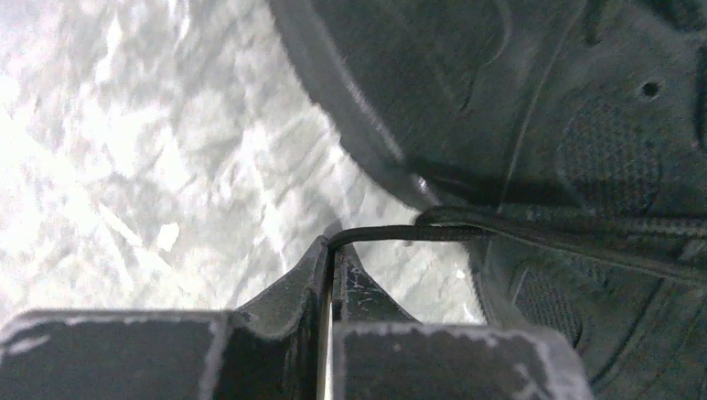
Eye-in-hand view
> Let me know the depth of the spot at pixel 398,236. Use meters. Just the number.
0.147
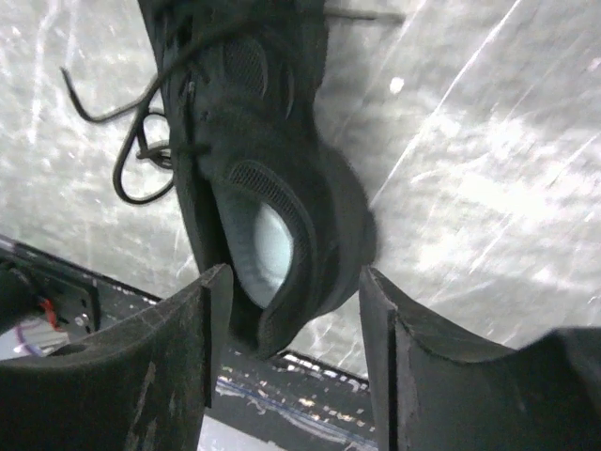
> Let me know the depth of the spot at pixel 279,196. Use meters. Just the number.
0.189
